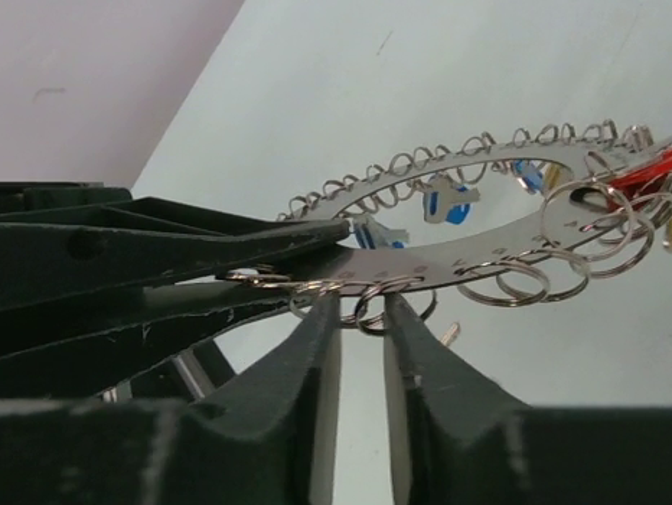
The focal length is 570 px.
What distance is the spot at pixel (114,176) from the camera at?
approx. 73.0 cm
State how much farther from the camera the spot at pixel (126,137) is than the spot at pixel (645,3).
approx. 35.3 cm
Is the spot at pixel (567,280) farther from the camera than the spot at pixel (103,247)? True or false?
true
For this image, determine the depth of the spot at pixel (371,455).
approx. 40.3 cm
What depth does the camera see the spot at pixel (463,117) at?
approx. 42.6 cm
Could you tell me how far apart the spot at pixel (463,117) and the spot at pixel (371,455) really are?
approx. 25.9 cm
